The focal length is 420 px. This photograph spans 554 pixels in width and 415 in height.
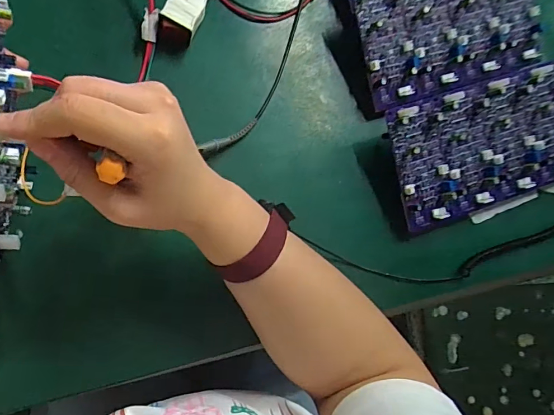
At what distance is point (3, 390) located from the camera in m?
0.301

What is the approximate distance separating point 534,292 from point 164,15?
717 mm

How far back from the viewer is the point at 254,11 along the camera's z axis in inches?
16.09

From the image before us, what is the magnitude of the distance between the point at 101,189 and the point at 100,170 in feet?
0.049

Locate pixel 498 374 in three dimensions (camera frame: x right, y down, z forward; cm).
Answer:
(37.0, 28.4, 73.3)

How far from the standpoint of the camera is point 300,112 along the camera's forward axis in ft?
1.334

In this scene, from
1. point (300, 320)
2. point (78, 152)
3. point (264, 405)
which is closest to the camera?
point (78, 152)

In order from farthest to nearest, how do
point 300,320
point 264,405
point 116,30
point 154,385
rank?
point 154,385
point 116,30
point 264,405
point 300,320

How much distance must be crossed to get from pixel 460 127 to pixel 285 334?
0.821 ft

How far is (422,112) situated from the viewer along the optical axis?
399 millimetres

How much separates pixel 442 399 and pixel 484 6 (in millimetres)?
363

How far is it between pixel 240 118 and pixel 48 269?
8.43 inches

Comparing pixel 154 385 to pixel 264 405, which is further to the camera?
pixel 154 385

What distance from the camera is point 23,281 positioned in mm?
320

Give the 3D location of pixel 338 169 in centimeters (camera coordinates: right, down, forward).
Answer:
(5.6, -3.5, 40.9)

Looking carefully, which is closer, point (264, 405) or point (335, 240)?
point (264, 405)

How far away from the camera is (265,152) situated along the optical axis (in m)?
0.393

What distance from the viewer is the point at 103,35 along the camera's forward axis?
37.2 cm

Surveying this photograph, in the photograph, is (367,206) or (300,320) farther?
(367,206)

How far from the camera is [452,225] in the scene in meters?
0.419

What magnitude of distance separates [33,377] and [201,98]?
28.1 centimetres

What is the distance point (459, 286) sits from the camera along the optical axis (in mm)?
426

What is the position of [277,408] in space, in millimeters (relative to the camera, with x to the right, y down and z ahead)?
(0, 164, 330)
